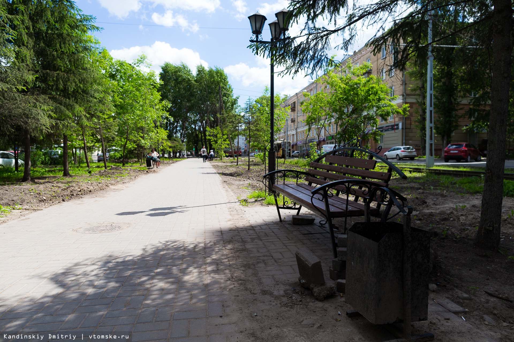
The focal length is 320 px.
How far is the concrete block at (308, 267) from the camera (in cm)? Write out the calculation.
Edge pixels: (302, 248), (309, 288)
True span: about 37.7 cm
Span in pixels = sqrt((309 - 302)^2 + (288 - 248)^2) = 41 px
Distance from the camera = focal length * true span / span in pixels = 320 * 37.7 / 41 = 294.2 cm
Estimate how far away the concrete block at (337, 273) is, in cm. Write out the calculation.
Edge pixels: (329, 273), (345, 273)
True span: about 16.0 cm
Span in pixels = 345 - 329 = 16 px
Distance from the camera = focal length * true span / span in pixels = 320 * 16.0 / 16 = 320.0 cm
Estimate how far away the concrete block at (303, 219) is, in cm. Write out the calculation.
Edge pixels: (292, 219), (314, 219)
True span: about 39.9 cm
Span in pixels = 314 - 292 = 22 px
Distance from the camera = focal length * true span / span in pixels = 320 * 39.9 / 22 = 580.4 cm
